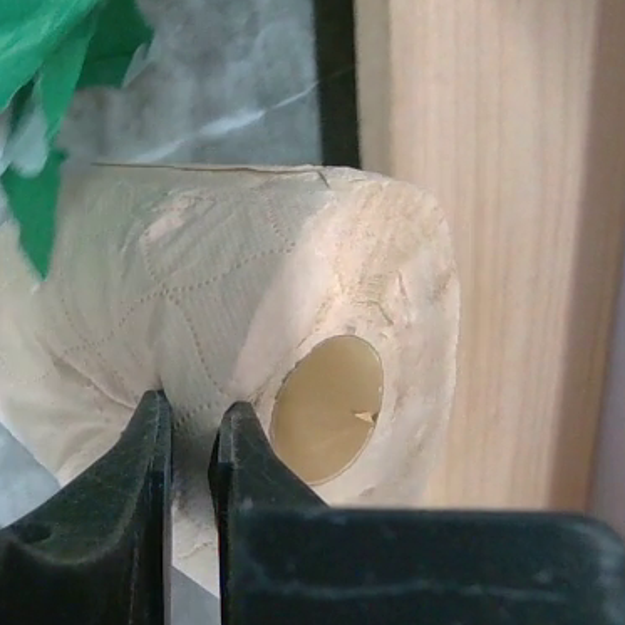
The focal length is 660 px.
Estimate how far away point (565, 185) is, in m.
0.302
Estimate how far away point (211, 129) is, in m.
0.251
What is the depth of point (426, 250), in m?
0.176
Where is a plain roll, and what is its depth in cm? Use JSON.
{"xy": [294, 292], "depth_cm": 14.7}
